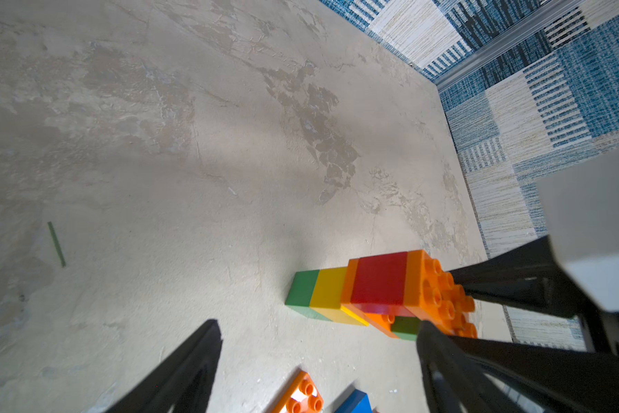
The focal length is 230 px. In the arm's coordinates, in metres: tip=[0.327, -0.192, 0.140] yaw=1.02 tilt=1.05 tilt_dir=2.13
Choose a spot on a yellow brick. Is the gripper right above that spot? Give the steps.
Yellow brick: pixel (325, 298)
Where the gripper would land: (225, 323)
Offset right in the image ≈ 0.055 m
Offset up in the image ≈ 0.016 m
Image right, in the arm's axes = (cos(yaw), sin(yaw)) = (cos(1.02), sin(1.02)) = (0.523, 0.852)
Image up, in the arm's axes = (-sin(yaw), cos(yaw)) = (-0.852, 0.523)
Move = offset right · image right + offset up · image up = 0.055 · (0.523, 0.852) + 0.016 · (-0.852, 0.523) = (0.015, 0.055) m
Target = tip + move = (0.327, -0.192) + (0.015, 0.055) = (0.342, -0.137) m
Length of the move = √(0.015² + 0.055²) = 0.057 m
Lined up (within 0.02 m)? 0.057 ≥ 0.02, so no
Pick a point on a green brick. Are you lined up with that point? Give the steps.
Green brick: pixel (305, 280)
Where the gripper would land: (225, 323)
Offset right in the image ≈ 0.059 m
Offset up in the image ≈ 0.033 m
Image right, in the arm's axes = (cos(yaw), sin(yaw)) = (cos(1.02), sin(1.02)) = (0.523, 0.852)
Image up, in the arm's axes = (-sin(yaw), cos(yaw)) = (-0.852, 0.523)
Move = offset right · image right + offset up · image up = 0.059 · (0.523, 0.852) + 0.033 · (-0.852, 0.523) = (0.003, 0.068) m
Target = tip + move = (0.327, -0.192) + (0.003, 0.068) = (0.330, -0.124) m
Length of the move = √(0.003² + 0.068²) = 0.068 m
Lined up (within 0.02 m)? 0.068 ≥ 0.02, so no
